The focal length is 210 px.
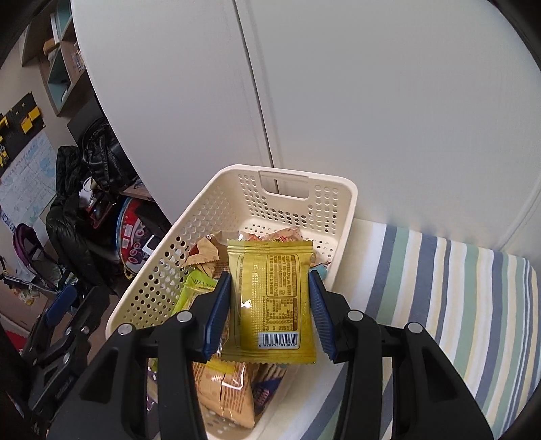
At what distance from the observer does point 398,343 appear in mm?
63

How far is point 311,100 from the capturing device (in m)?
0.20

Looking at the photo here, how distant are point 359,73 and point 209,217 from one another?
0.859 feet

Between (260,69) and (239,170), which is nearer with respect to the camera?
(260,69)

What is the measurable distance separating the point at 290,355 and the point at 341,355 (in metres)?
0.05

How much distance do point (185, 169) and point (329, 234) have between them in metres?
0.32

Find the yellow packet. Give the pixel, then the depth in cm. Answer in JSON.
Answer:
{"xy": [268, 298], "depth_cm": 11.2}

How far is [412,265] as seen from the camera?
246mm

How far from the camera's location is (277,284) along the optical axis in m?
0.12

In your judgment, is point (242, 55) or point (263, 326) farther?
point (242, 55)

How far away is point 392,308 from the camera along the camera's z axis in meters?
0.22

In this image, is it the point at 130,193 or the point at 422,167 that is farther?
the point at 130,193

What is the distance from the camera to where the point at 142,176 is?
517 millimetres

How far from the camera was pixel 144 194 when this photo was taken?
0.66 meters

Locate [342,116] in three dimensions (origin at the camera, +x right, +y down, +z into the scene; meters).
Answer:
(0.083, -0.123, 0.205)

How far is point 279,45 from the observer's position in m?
0.16

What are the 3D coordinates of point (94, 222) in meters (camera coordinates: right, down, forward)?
(-0.905, -0.009, 0.785)

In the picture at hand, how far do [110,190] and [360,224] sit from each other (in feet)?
3.01

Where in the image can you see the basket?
[341, 217]
